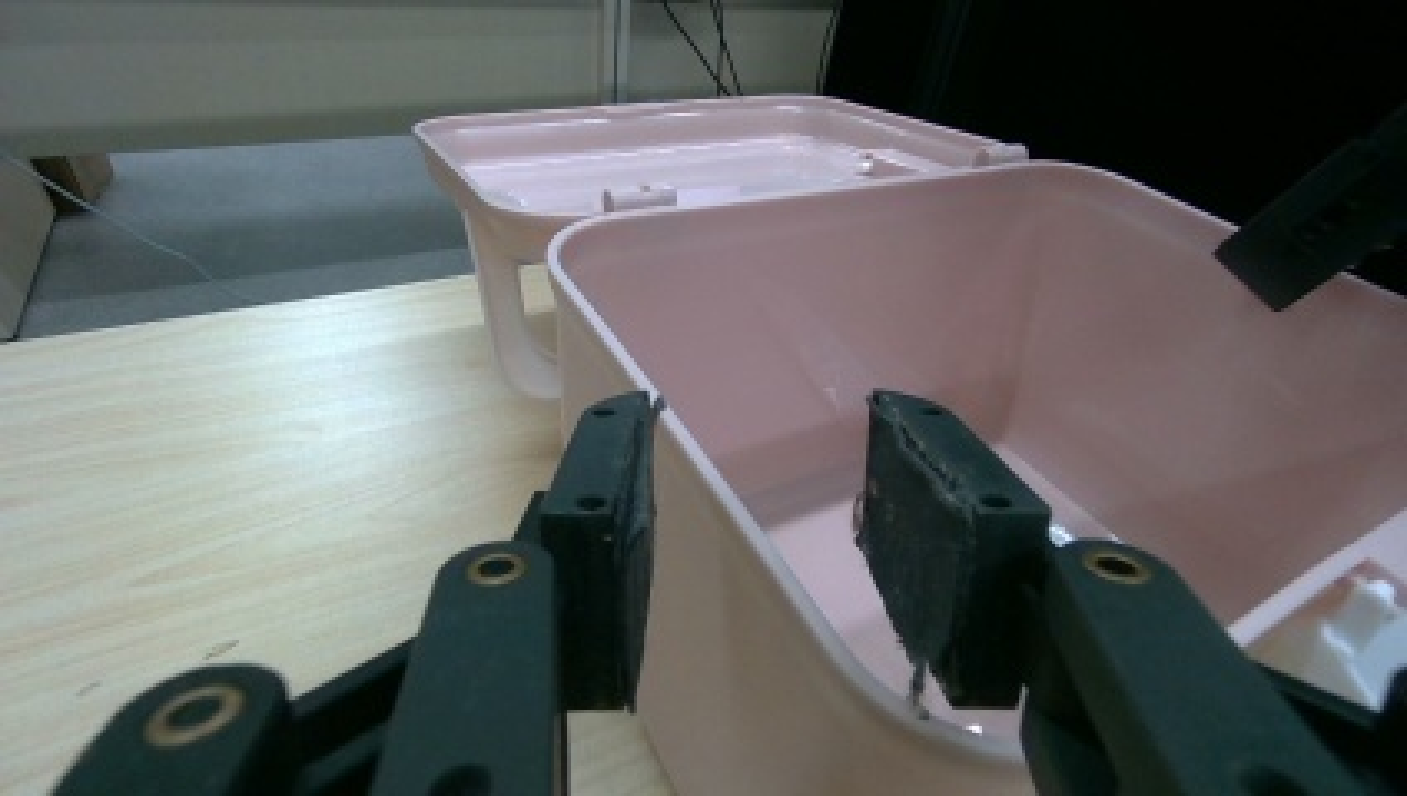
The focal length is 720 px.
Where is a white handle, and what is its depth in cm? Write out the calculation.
Pixel: (525, 359)
Opposite edges: (472, 219), (539, 396)
Apparent span = √((539 − 472)² + (396 − 219)²) = 189 px
Actual span ≈ 7.2 cm
Depth = focal length × actual span ÷ apparent span = 720 × 7.2 ÷ 189 = 27.4 cm
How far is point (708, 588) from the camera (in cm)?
11.3
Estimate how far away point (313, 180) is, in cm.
191.1
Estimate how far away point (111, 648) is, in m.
0.214
